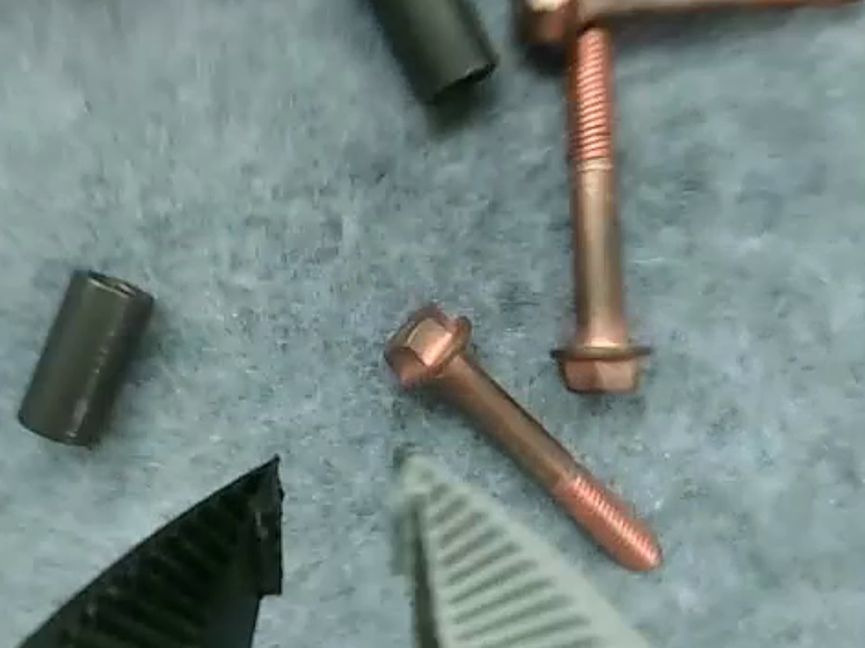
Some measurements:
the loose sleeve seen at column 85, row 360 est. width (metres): 0.017
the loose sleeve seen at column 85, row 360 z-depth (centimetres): 16.7
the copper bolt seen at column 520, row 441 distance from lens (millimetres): 175
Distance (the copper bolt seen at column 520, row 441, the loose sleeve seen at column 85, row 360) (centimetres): 9.2
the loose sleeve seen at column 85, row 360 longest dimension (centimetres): 3.5
